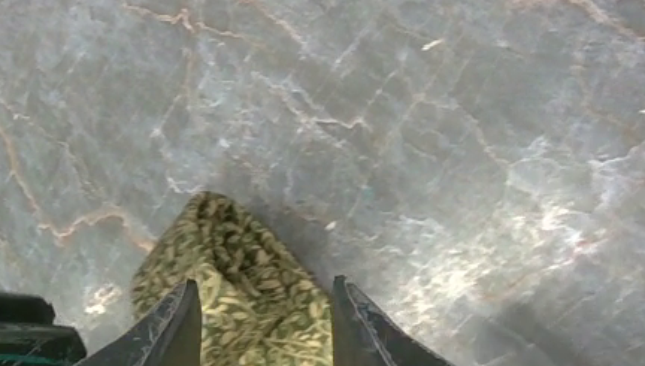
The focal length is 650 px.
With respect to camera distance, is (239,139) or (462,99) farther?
(239,139)

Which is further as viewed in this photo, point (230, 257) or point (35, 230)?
point (35, 230)

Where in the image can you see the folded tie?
(232, 254)

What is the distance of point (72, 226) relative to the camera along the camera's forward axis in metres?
0.306

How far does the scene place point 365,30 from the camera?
0.243 meters

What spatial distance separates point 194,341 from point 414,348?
0.046 m

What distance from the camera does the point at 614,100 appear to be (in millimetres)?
198

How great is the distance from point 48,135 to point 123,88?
0.056 m

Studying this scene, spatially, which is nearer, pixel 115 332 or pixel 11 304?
pixel 11 304

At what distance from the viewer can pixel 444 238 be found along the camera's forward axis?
215 millimetres

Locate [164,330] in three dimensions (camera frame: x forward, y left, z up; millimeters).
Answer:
(106, 27, -25)

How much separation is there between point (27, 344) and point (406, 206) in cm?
13.0

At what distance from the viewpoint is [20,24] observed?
0.353 metres

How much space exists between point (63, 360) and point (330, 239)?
3.96 inches

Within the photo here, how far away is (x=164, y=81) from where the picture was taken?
0.951 feet

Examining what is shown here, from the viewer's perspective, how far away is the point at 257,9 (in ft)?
0.886

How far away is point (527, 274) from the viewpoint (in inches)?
7.91

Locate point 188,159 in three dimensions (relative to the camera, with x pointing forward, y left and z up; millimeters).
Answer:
(276, 58, 10)
